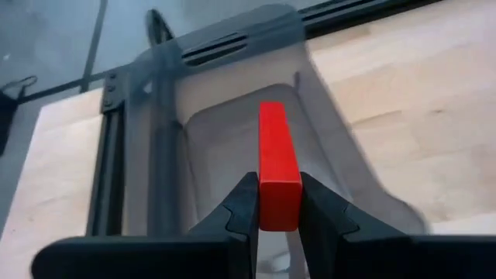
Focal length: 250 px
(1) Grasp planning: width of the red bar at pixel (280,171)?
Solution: 14 millimeters
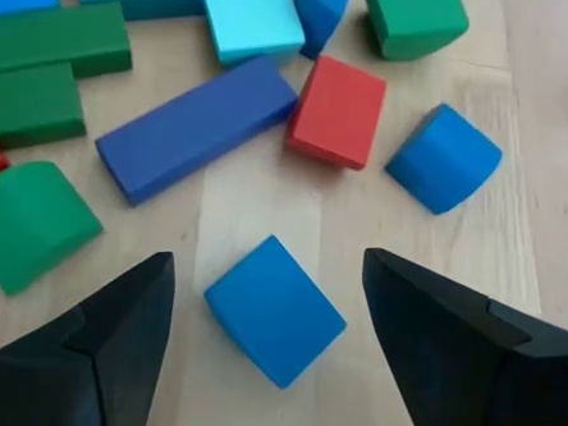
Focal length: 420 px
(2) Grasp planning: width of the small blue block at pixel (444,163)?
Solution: 31 millimeters
